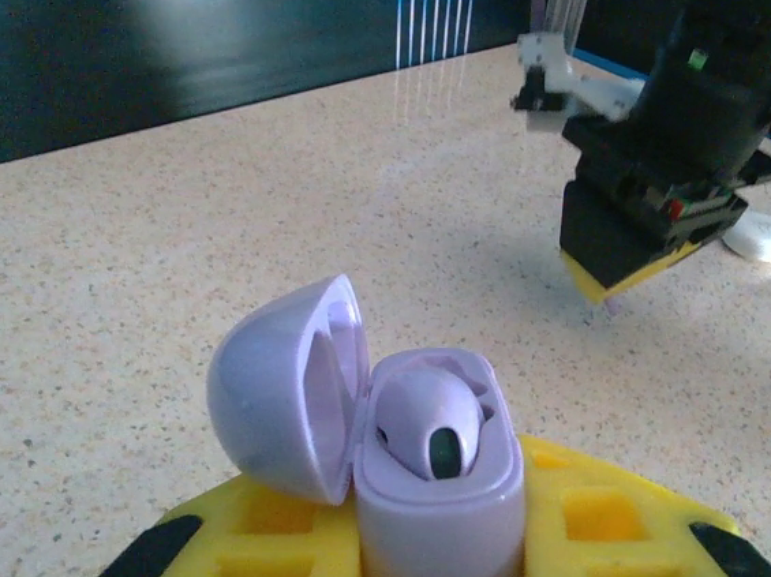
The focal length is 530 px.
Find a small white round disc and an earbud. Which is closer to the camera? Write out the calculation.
Small white round disc: pixel (759, 238), depth ≈ 38.9 cm
Earbud: pixel (429, 411), depth ≈ 5.9 cm
Comparison: 5.9 < 38.9
Closer to the camera: earbud
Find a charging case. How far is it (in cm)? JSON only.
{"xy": [292, 388], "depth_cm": 5.6}
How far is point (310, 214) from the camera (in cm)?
39.0
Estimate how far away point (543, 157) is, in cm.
49.0
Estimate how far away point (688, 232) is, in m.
0.244
